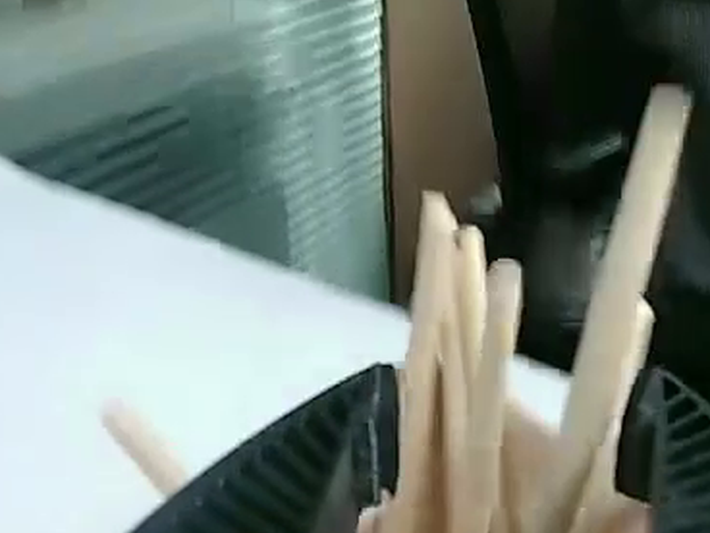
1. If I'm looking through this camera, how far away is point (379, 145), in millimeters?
Approximately 1122 mm.
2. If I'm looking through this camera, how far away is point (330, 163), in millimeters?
Approximately 1070 mm.
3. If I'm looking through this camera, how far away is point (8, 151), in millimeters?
Approximately 787 mm.
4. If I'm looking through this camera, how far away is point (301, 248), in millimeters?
Approximately 1083 mm.
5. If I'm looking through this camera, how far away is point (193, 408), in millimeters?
Approximately 439 mm.
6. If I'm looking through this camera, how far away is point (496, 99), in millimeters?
Approximately 749 mm.
